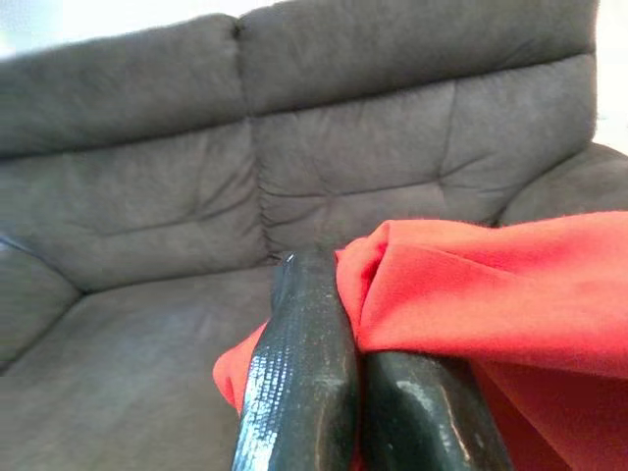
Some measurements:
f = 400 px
Which lies at a shorter distance from the camera: the spot at pixel (112, 123) or the spot at pixel (59, 446)? Answer: spot at pixel (59, 446)
Would you say the spot at pixel (405, 148) lies more than 400 mm from where the camera is? Answer: Yes.
quick q: the spot at pixel (445, 101) under 360 mm from the cam? Answer: No.
Distance of the spot at pixel (564, 208) from the lens in mm? A rough figure will do. Number only. Answer: 659
Give the 3D distance separating the spot at pixel (564, 208) and the spot at pixel (392, 282). (in mm) A rough figure will do. Number only. Answer: 721
